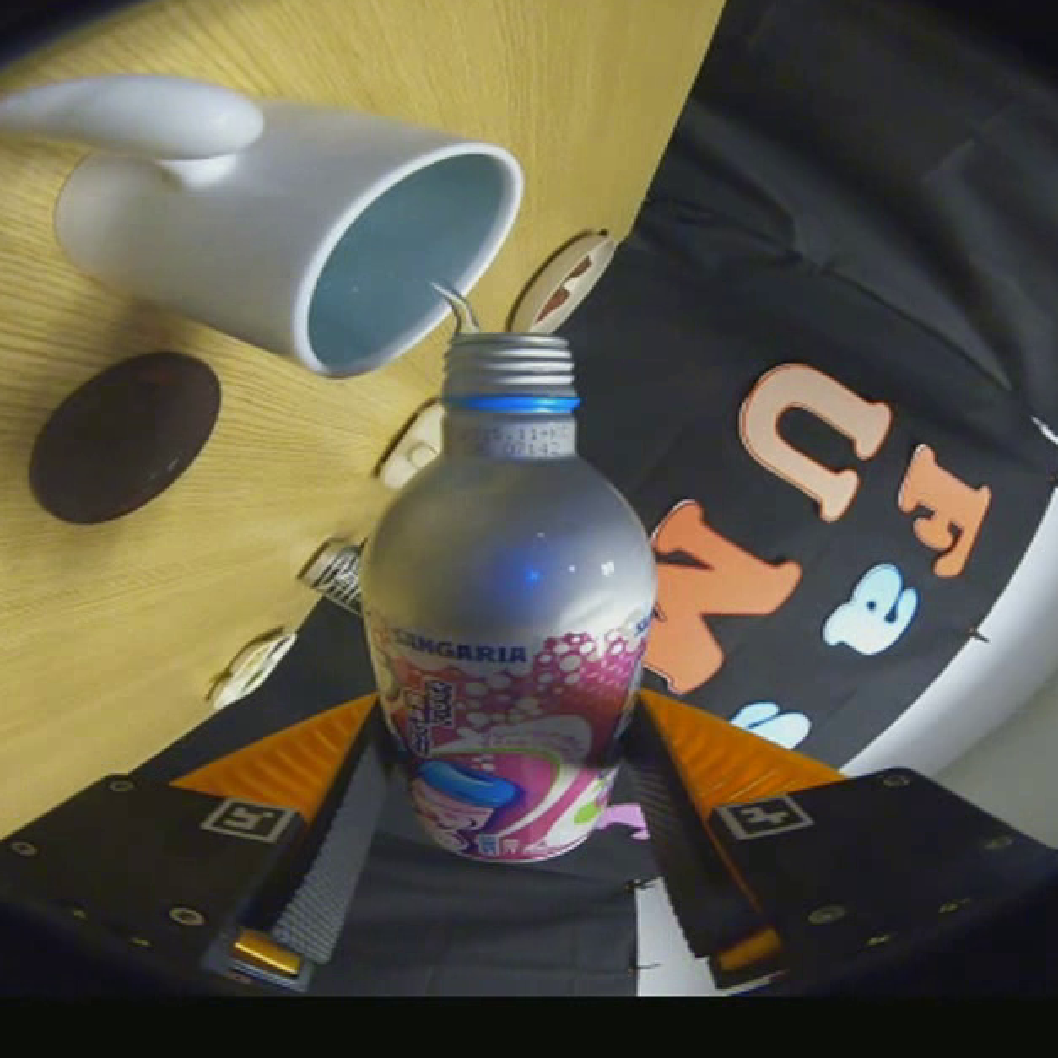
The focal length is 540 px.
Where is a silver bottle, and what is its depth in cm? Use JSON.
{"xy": [508, 601], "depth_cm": 9.8}
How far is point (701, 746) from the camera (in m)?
0.106
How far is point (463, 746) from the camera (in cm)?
11.2
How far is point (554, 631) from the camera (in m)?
0.099
